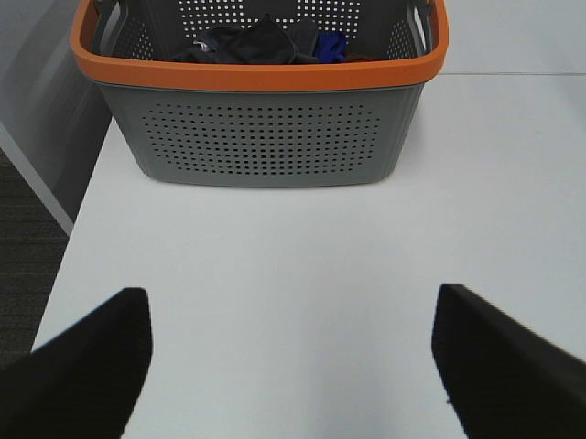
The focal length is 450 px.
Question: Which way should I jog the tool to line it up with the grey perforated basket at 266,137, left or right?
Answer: Left

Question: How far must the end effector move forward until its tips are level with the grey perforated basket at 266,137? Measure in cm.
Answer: Approximately 37.2 cm

